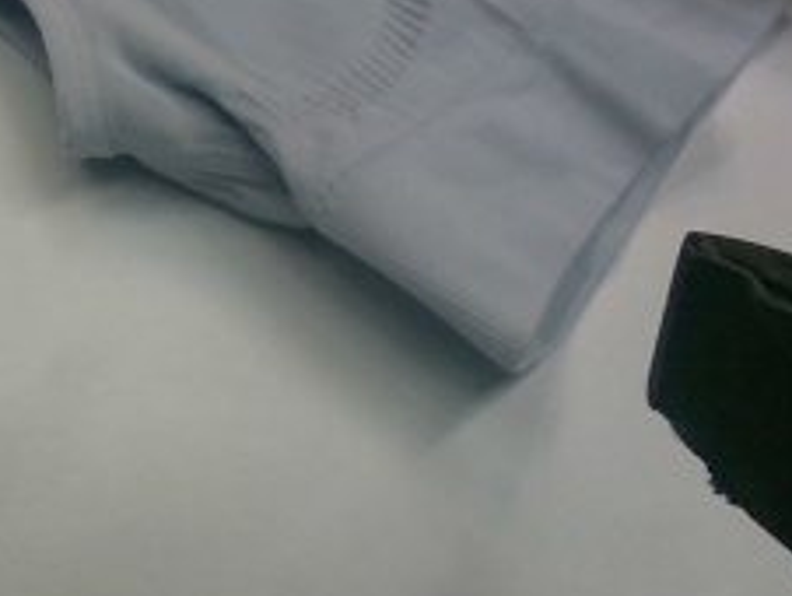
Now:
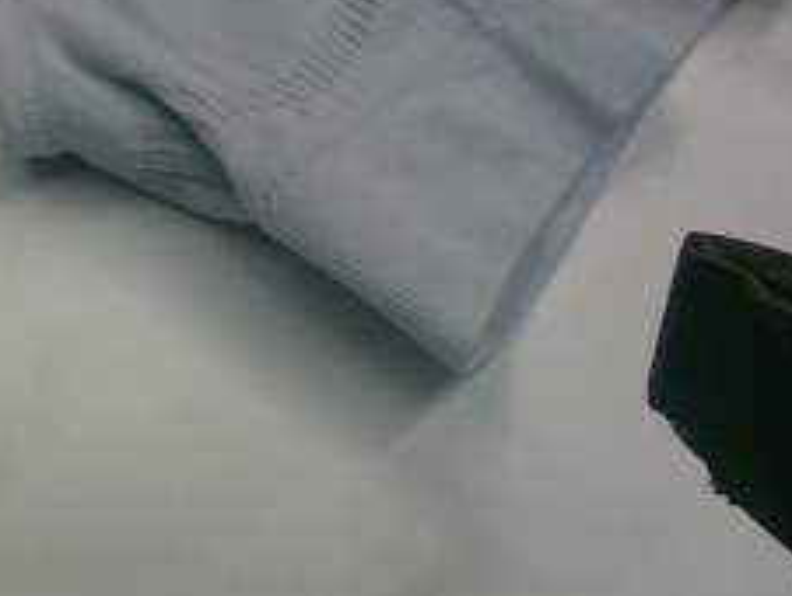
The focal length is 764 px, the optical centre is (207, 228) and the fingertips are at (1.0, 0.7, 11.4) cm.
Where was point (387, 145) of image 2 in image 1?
[438, 153]
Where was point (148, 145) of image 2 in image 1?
[206, 148]
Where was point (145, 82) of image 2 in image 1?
[203, 87]
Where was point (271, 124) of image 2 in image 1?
[326, 130]
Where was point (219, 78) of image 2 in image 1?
[274, 86]
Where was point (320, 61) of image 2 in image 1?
[372, 72]
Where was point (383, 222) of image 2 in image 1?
[437, 225]
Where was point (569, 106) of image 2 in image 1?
[617, 123]
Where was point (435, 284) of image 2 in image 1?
[488, 286]
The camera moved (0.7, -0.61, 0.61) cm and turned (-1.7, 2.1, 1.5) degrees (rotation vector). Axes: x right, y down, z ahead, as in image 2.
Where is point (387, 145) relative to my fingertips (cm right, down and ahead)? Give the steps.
Same point in image 1: (438, 153)
Lens distortion: small
With the camera's turn undone = (438, 153) rotated by (1.7, -2.1, -1.5) degrees = (406, 125)
Shift in y = 125 - 145 = -20 px
Pixels from centre = 125 - 228 = -103 px
Depth = (focal length * move down - pixels from centre * move ahead) / shift = (764 * (-0.61) - (-103) * 0.61) / (-20) = (-466.04 - (-62.83)) / (-20) = -403.21 / (-20) = 20.2 cm
Right of the camera = (x - centre x) * depth / focal length = (387 - 207) * 20.2 / 764 = 4.8 cm
Down from the camera = (y - centre y) * depth / focal length = (145 - 228) * 20.2 / 764 = -2.2 cm
From the fingertips = (right, down, depth) - fingertips = (4.8, -2.2, 20.2) - (1.0, 0.7, 11.4) = (3.8, -2.9, 8.8) cm
Is that point where the fingertips would close? no
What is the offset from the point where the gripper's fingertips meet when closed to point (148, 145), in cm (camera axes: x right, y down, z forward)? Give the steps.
Same point in image 1: (206, 148)
Lens distortion: small
With the camera's turn undone = (206, 148) rotated by (1.7, -2.1, -1.5) degrees = (176, 125)
Shift in x = 176 - 148 = 28 px
Pixels from centre = 176 - 207 = -31 px
Depth = (focal length * move right - pixels from centre * move ahead) / shift = (764 * 0.7 - (-31) * 0.61) / 28 = (534.8 - (-18.91)) / 28 = 553.71 / 28 = 19.8 cm
Right of the camera = (x - centre x) * depth / focal length = (148 - 207) * 19.8 / 764 = -1.5 cm
Down from the camera = (y - centre y) * depth / focal length = (145 - 228) * 19.8 / 764 = -2.2 cm
From the fingertips = (right, down, depth) - fingertips = (-1.5, -2.2, 19.8) - (1.0, 0.7, 11.4) = (-2.5, -2.9, 8.4) cm
Is that point where the fingertips would close? no
